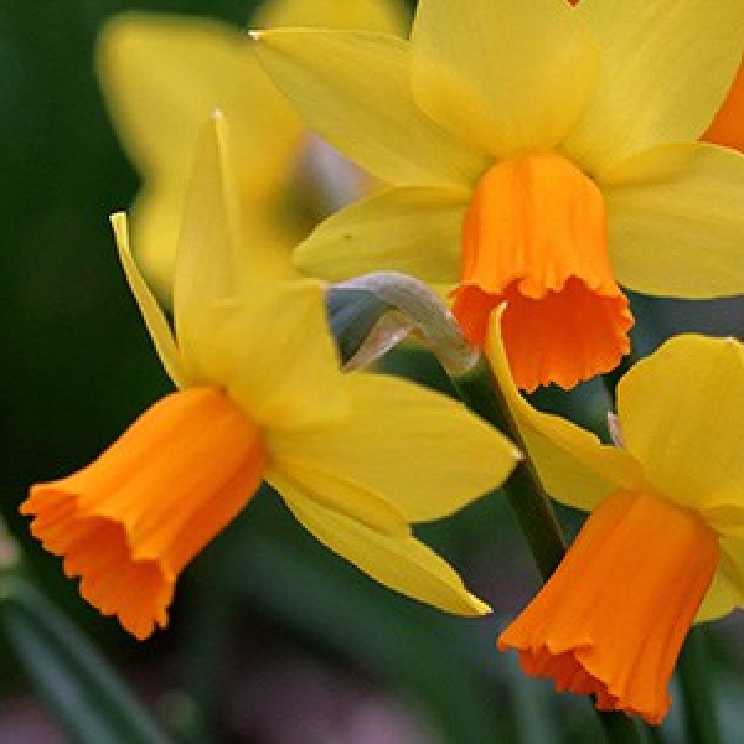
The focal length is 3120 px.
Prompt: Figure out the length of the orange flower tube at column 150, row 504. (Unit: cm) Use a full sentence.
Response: The physical length of the orange flower tube at column 150, row 504 comes to roughly 3.1 cm.

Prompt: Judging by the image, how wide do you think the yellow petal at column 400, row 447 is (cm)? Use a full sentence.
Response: To grasp the yellow petal at column 400, row 447, the gripper must open about 1.6 cm.

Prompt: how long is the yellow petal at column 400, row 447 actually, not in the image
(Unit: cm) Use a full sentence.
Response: The span of the yellow petal at column 400, row 447 along its longest direction is 3.0 cm.

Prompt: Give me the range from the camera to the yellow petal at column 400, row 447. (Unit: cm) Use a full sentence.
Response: Seen from the camera, the yellow petal at column 400, row 447 lies at a depth of 38.9 cm.

